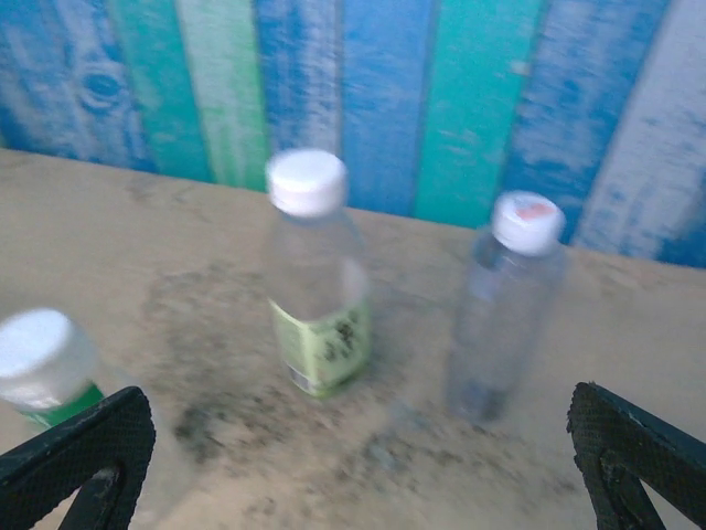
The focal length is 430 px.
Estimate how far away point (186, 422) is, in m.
0.333
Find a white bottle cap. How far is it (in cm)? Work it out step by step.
Pixel: (47, 353)
Opposite edges: (48, 308), (48, 407)
Size in the image = 407 - 308 = 99 px
Actual size ≈ 4.5 cm
Depth = focal length · actual size / size in the image = 430 · 4.5 / 99 = 19.5 cm
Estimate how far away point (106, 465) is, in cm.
8.1
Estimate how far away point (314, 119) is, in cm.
50.6
